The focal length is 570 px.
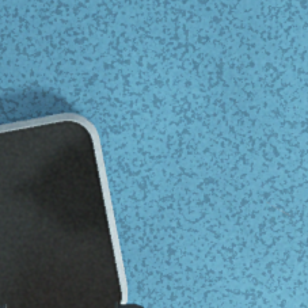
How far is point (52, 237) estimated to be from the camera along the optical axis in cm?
18.7

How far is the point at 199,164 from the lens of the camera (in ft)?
0.64

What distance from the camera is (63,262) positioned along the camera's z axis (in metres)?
0.19

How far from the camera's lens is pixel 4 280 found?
188 millimetres

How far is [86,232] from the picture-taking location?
18.8 cm
